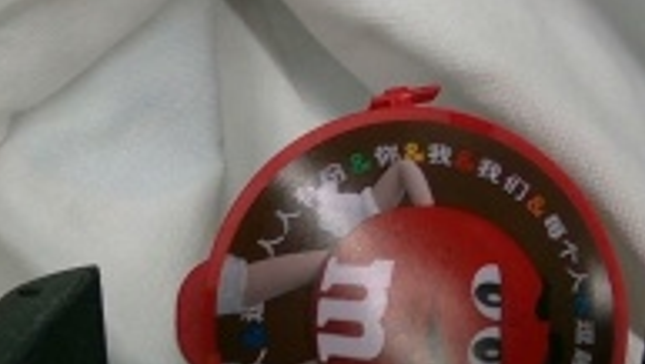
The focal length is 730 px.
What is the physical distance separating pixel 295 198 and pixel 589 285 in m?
0.046

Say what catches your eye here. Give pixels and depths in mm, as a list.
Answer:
- red lid [409, 318]: 102 mm

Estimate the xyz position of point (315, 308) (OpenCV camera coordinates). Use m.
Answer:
(-0.001, 0.018, 0.101)

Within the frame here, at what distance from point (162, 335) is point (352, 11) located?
7.7 centimetres

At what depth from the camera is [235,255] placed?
0.104 metres

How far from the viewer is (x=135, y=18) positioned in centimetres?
14.6

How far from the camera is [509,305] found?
10.4cm

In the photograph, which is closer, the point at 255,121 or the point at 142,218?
the point at 142,218

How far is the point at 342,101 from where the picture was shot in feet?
0.605

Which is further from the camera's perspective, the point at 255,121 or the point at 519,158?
the point at 255,121

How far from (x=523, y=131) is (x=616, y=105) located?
21 millimetres

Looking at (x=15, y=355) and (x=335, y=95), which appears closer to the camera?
(x=15, y=355)

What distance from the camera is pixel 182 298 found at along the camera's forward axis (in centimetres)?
10.7

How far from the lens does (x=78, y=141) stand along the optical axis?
0.153m

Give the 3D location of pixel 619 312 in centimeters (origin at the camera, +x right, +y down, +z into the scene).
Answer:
(4.5, 2.0, 10.9)

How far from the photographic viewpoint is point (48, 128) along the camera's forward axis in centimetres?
15.3

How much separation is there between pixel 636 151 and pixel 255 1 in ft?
0.325

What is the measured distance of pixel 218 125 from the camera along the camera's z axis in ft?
0.541
